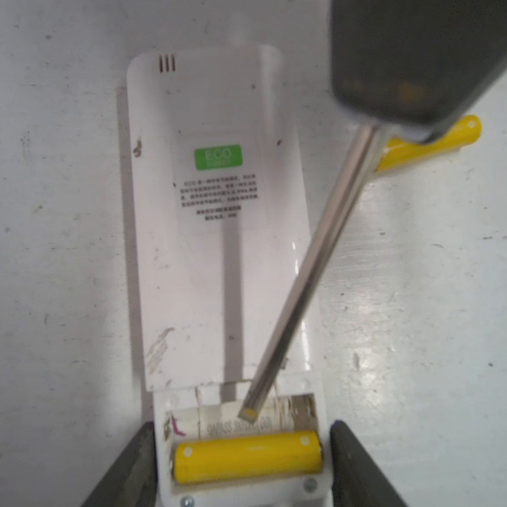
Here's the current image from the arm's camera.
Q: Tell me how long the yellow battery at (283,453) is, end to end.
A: 4.2 cm
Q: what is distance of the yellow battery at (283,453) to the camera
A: 8.4 cm
